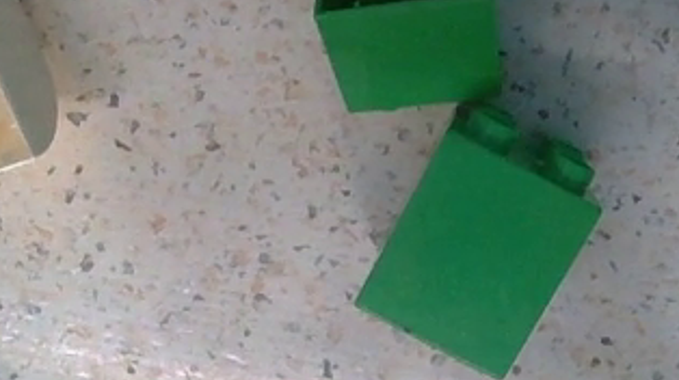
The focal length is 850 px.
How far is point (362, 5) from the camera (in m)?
0.157
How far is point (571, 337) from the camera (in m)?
0.190
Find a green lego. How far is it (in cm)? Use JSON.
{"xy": [496, 221], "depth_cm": 15.3}
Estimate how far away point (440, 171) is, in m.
0.153
